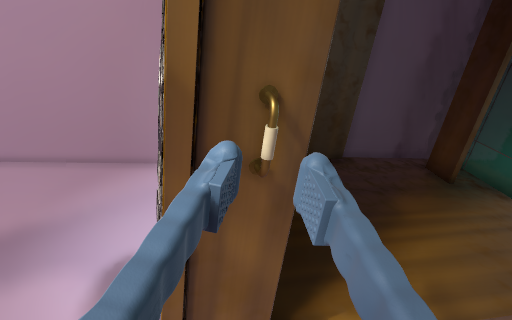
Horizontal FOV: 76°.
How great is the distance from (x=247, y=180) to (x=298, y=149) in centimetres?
4.5

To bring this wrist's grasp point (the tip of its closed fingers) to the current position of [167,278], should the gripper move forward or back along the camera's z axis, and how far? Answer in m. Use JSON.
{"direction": "back", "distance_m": 0.074}

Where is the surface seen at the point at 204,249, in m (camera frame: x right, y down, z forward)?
(-0.042, 0.073, 0.268)

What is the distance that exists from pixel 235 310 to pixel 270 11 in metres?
0.258

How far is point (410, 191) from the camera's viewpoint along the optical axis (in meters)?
0.702

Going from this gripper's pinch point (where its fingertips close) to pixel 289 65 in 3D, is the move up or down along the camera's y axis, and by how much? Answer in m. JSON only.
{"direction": "up", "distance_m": 0.070}

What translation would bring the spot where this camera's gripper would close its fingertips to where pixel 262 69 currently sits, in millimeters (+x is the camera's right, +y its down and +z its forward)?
(-3, -66, 35)

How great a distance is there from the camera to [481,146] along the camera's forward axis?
2.657 ft

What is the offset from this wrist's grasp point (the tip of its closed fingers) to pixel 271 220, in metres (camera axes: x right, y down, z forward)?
(0.006, 0.041, 0.094)

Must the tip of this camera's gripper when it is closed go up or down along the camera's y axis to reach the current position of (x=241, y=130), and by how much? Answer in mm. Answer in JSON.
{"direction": "up", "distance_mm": 29}

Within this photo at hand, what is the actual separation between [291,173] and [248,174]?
0.034 metres

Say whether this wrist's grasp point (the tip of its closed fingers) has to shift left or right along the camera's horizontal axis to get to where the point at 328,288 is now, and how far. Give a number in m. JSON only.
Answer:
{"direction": "right", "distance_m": 0.087}

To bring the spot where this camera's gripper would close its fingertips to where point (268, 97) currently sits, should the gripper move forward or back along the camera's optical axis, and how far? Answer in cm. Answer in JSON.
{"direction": "forward", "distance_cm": 3.4}

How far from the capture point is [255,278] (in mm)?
297

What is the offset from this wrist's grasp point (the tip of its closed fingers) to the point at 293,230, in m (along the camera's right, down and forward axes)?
(0.053, 0.104, 0.349)

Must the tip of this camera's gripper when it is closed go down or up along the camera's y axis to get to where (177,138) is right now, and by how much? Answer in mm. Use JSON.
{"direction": "up", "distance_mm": 22}

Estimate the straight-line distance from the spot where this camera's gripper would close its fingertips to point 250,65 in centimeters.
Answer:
7.6

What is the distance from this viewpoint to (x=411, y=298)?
9.6cm

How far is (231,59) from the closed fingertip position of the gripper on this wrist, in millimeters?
79

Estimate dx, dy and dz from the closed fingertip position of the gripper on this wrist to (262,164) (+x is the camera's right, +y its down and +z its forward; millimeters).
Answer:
(-2, -5, 45)
